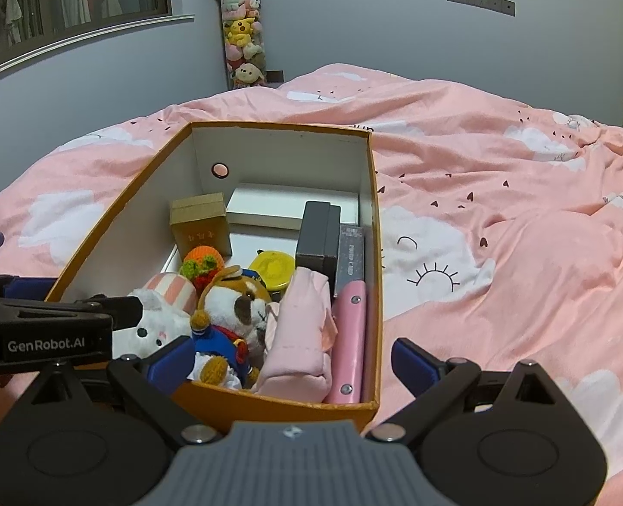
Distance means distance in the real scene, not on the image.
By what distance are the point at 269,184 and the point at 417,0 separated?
184.8 centimetres

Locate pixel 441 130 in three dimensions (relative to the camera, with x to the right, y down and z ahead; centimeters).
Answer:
(25.1, -23.7, 55.4)

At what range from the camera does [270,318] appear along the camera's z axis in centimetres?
20.8

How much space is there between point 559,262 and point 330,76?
95.8cm

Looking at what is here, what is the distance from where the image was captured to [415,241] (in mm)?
352

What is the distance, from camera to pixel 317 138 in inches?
13.27

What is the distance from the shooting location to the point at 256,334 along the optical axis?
0.21 metres

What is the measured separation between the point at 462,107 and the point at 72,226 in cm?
69.8

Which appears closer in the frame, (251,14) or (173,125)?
(173,125)

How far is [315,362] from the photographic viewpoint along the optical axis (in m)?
0.16

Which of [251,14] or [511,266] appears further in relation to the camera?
[251,14]

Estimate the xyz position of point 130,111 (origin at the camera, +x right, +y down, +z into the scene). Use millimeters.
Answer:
(-883, -712, 1301)

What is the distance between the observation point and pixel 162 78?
142.6 cm

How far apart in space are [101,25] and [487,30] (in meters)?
2.07

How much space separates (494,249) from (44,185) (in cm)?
50.3

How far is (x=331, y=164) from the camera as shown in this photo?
0.36 m

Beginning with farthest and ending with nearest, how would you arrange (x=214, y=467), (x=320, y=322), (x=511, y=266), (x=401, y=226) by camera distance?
(x=401, y=226)
(x=511, y=266)
(x=320, y=322)
(x=214, y=467)

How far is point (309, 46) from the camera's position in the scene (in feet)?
5.79

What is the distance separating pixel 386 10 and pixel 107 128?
176.0cm

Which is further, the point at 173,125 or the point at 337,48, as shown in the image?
the point at 337,48

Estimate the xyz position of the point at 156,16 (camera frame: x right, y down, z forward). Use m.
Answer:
(-0.846, -1.350, 1.291)

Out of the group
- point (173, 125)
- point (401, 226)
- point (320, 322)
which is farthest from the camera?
point (173, 125)

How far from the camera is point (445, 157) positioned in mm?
471
